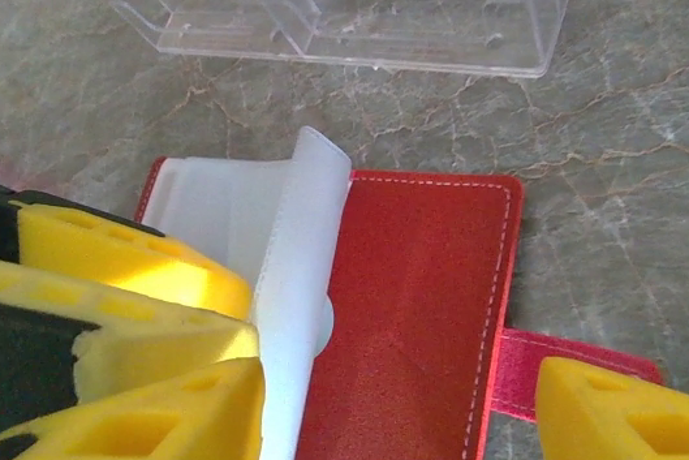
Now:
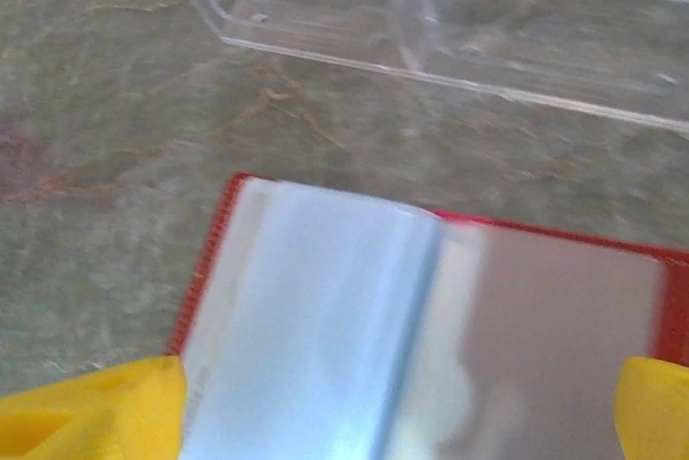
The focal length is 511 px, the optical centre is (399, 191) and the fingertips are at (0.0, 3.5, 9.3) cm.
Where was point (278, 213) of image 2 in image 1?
[180, 185]
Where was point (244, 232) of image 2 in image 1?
[159, 205]
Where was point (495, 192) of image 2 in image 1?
[363, 148]
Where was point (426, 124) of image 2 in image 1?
[311, 98]
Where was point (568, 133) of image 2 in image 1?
[420, 90]
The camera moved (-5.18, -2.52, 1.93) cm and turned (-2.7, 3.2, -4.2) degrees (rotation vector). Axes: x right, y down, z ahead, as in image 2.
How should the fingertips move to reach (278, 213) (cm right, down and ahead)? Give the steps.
In image 1: (180, 185)
Lens distortion: small
Without the rotation = (180, 185) rotated by (2.7, -3.2, 4.2) degrees = (147, 143)
Shift in x = 147 - 278 = -131 px
Pixels from centre = 147 - 399 = -252 px
Depth = (focal length · move right - pixels from centre · move ahead) / shift = (511 · (-5.18) - (-252) · 1.93) / (-131) = (-2646.98 - (-486.36)) / (-131) = -2160.62 / (-131) = 16.5 cm
Right of the camera = (x - centre x) · depth / focal length = (278 - 399) · 16.5 / 511 = -3.9 cm
Down from the camera = (y - centre y) · depth / focal length = (213 - 191) · 16.5 / 511 = 0.7 cm
From the fingertips = (right, down, depth) - fingertips = (-3.9, 0.7, 16.5) - (0.0, 3.5, 9.3) = (-3.9, -2.8, 7.2) cm
Is that point where the fingertips would close? no
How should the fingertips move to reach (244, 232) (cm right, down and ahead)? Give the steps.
In image 1: (159, 205)
Lens distortion: small
Without the rotation = (159, 205) rotated by (2.7, -3.2, 4.2) degrees = (124, 162)
Shift in x = 124 - 244 = -120 px
Pixels from centre = 124 - 399 = -275 px
Depth = (focal length · move right - pixels from centre · move ahead) / shift = (511 · (-5.18) - (-275) · 1.93) / (-120) = (-2646.98 - (-530.75)) / (-120) = -2116.23 / (-120) = 17.6 cm
Right of the camera = (x - centre x) · depth / focal length = (244 - 399) · 17.6 / 511 = -5.3 cm
Down from the camera = (y - centre y) · depth / focal length = (232 - 191) · 17.6 / 511 = 1.4 cm
From the fingertips = (right, down, depth) - fingertips = (-5.3, 1.4, 17.6) - (0.0, 3.5, 9.3) = (-5.3, -2.1, 8.3) cm
Is that point where the fingertips would close? no
